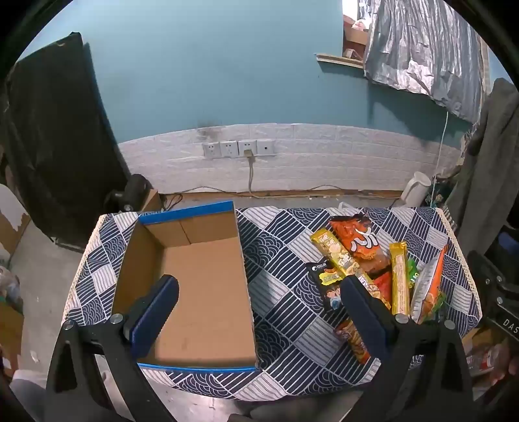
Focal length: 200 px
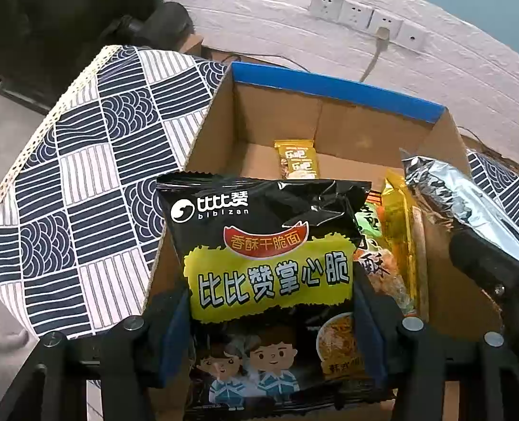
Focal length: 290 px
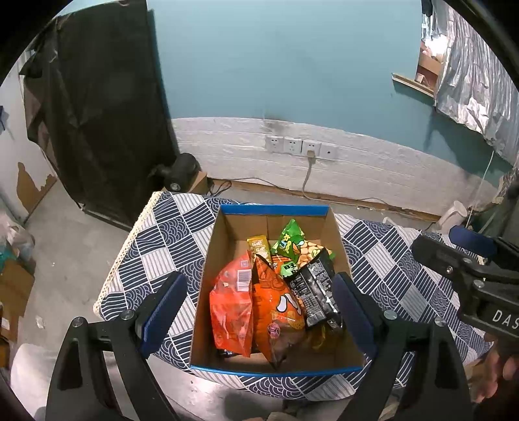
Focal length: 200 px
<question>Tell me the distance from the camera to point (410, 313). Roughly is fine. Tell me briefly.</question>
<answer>From the lens, point (410, 313) is about 32 cm away.</answer>
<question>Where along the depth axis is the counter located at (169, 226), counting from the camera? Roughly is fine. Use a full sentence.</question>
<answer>The camera depth at the counter located at (169, 226) is 48 cm.</answer>
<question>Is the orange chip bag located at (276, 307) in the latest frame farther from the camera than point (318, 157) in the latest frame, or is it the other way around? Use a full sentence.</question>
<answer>Depth comparison of the orange chip bag located at (276, 307) in the latest frame and point (318, 157) in the latest frame: the farther is point (318, 157) in the latest frame.</answer>
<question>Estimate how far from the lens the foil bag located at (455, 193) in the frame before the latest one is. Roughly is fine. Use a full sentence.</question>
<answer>In camera coordinates, the foil bag located at (455, 193) in the frame before the latest one has a depth of 12 cm.</answer>
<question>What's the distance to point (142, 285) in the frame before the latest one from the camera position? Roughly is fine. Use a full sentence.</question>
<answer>The camera is separated from point (142, 285) in the frame before the latest one by 26 cm.</answer>
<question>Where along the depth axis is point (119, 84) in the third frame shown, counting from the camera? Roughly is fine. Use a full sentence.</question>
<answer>The distance from the camera to point (119, 84) in the third frame shown is 49 cm.</answer>
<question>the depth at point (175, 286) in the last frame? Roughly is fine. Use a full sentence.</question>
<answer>Seen from the camera, point (175, 286) in the last frame lies at a depth of 10 cm.</answer>
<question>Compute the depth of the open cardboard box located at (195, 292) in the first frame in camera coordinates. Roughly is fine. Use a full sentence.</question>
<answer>The estimated depth of the open cardboard box located at (195, 292) in the first frame from the camera is 38 cm.</answer>
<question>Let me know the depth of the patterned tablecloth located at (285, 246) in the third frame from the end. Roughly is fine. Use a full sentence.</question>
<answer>Seen from the camera, the patterned tablecloth located at (285, 246) in the third frame from the end lies at a depth of 42 cm.</answer>
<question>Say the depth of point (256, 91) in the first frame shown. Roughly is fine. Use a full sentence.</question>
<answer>The range from the camera to point (256, 91) in the first frame shown is 68 cm.</answer>
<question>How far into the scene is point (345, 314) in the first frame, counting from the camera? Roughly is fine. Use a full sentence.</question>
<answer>Point (345, 314) in the first frame sits 33 cm from the camera.</answer>
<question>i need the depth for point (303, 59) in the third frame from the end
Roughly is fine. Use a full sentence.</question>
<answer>The camera depth at point (303, 59) in the third frame from the end is 56 cm.</answer>
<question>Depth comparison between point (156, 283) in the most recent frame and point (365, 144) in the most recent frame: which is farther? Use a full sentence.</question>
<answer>Ranking point (156, 283) in the most recent frame and point (365, 144) in the most recent frame by depth, the farther comes out as point (365, 144) in the most recent frame.</answer>
